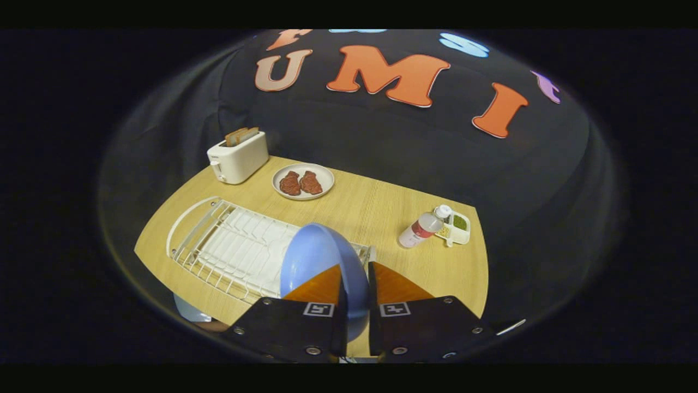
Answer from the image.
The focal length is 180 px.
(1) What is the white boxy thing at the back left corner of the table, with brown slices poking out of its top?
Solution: A toaster
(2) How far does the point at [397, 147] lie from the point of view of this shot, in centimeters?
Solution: 52.6
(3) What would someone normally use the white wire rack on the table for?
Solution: It is normally used to hold washed dishes while they drip dry.
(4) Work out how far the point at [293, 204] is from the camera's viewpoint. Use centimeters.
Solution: 47.8
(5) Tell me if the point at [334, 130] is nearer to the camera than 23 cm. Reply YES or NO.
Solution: NO
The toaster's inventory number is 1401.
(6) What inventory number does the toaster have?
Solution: The toaster's inventory number is 1401.
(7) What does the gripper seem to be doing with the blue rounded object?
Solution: Handling a blue dish at the rack
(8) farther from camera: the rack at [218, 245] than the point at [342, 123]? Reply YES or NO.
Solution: NO
